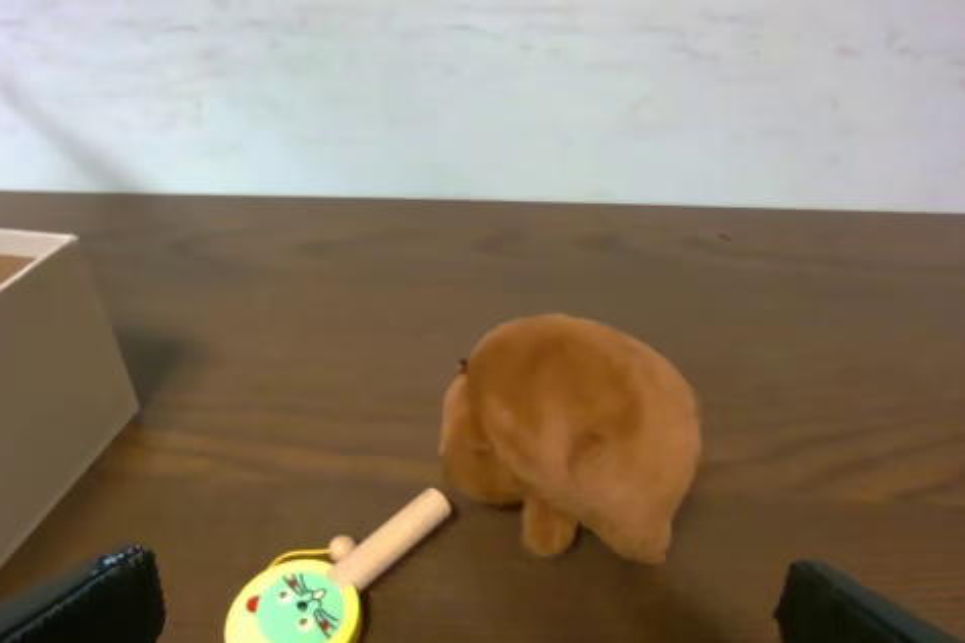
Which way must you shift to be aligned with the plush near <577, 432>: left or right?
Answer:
Right
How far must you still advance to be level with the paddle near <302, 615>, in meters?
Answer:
0.110 m
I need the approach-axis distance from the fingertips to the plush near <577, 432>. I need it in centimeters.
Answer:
14.1 cm
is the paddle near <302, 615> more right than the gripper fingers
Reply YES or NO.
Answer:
NO
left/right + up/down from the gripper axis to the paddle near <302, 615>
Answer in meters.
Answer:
0.060 m to the left; 0.114 m down
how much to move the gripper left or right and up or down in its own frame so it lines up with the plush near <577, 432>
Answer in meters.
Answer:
0.041 m to the right; 0.054 m down
